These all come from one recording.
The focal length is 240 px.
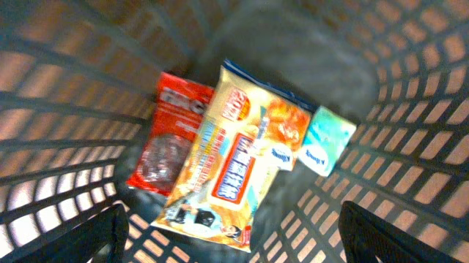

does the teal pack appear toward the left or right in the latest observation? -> right
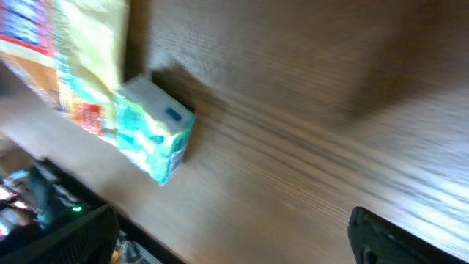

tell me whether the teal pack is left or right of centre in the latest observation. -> left
